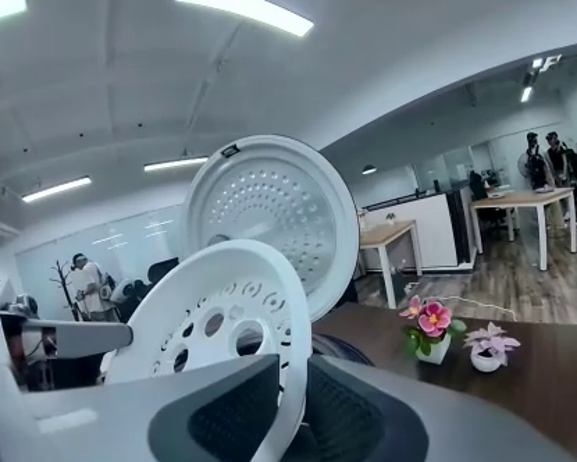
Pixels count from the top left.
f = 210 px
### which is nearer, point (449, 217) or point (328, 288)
point (328, 288)

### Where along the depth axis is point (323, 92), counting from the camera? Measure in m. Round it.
about 2.9 m

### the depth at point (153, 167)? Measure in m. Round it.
about 3.5 m

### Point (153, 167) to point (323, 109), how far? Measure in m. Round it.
about 3.1 m

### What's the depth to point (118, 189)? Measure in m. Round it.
about 4.1 m

